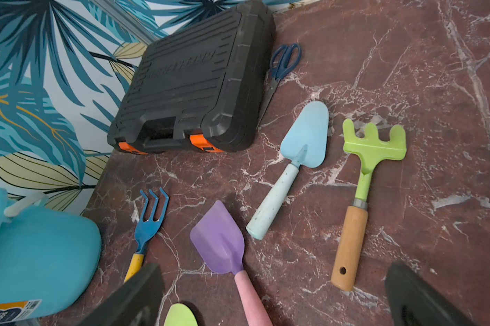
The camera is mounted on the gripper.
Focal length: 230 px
Along the tool axis, the light blue trowel located at <305, 140> sits beyond the tool tip by 243 millimeters.
Compared with the jaws, the light blue trowel located at <305, 140> is off to the right.
